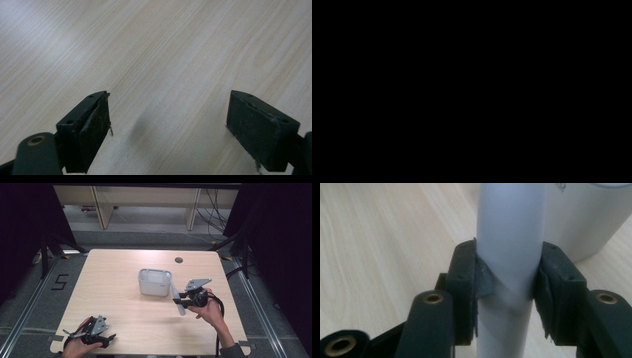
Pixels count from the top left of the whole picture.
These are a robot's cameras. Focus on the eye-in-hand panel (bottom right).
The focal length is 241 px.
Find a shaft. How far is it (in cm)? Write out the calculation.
Location: (508, 238)
Opposite edges: (477, 241), (542, 245)
Size in pixels = sqrt((542 - 477)**2 + (245 - 241)**2) = 65 px
True size ~ 2.3 cm
Depth = focal length * true size / size in pixels = 241 * 2.3 / 65 = 8.5 cm
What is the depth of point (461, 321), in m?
0.07
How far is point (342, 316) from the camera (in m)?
0.22
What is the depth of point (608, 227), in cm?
19.7
